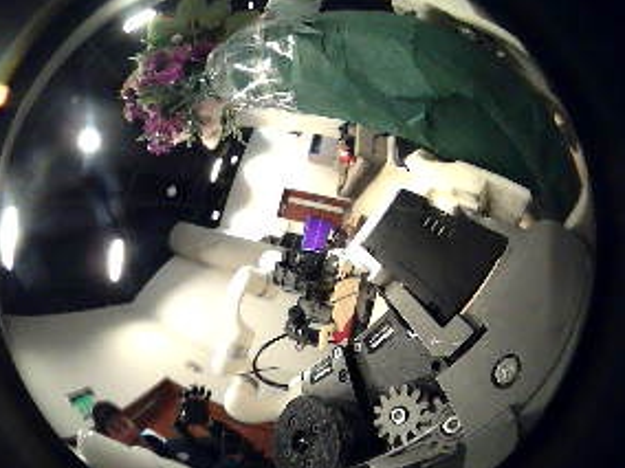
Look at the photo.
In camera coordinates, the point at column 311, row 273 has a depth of 0.37 metres.
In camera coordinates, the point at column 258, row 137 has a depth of 3.96 metres.
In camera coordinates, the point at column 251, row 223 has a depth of 4.00 metres.
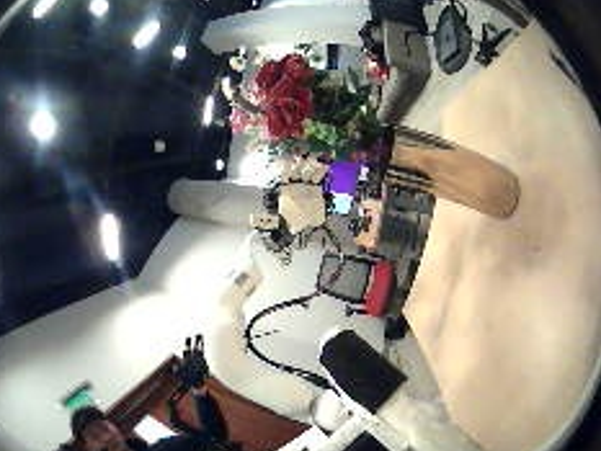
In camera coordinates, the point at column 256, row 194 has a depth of 2.52 metres.
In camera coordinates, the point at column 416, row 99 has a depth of 2.16 metres.
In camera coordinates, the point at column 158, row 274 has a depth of 2.24 metres.
